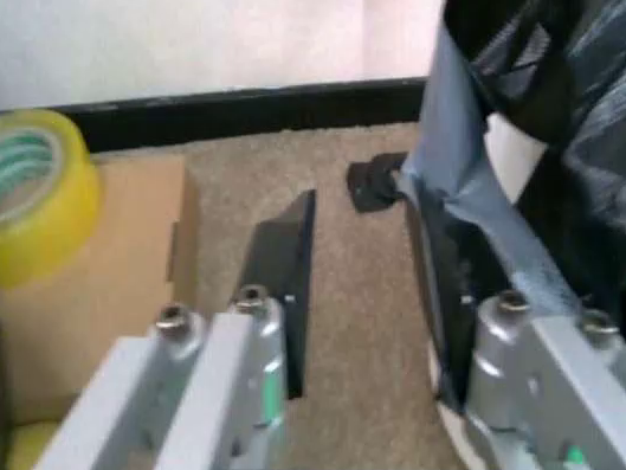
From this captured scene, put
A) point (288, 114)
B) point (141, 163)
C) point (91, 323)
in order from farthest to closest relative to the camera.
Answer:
point (288, 114)
point (141, 163)
point (91, 323)

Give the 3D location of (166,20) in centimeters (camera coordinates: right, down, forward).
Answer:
(-15.4, -17.0, 40.5)

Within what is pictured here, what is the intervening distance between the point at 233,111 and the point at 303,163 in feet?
0.326

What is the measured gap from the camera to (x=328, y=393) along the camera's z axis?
0.349 metres

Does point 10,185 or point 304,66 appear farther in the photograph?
point 304,66

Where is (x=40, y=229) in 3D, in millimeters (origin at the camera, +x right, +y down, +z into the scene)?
(-217, -4, 316)

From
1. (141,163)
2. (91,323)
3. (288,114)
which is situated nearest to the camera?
(91,323)

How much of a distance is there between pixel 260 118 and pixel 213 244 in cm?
14.1

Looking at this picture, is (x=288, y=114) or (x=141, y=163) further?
(x=288, y=114)

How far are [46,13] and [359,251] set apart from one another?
0.366m

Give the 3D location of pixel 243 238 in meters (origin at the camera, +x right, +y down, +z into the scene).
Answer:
(-0.076, 0.003, 0.430)

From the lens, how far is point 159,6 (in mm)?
396

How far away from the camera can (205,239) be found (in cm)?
42.9

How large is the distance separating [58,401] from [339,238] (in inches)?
10.72

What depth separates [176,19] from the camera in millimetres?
406

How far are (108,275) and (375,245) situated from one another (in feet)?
0.860

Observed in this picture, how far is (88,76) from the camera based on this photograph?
1.426 feet

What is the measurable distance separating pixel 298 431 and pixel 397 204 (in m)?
0.229

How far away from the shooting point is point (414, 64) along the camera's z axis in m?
0.474

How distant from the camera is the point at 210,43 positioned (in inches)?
16.78

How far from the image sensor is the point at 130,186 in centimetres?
38.3

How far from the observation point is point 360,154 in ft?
1.613

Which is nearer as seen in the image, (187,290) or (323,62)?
(187,290)
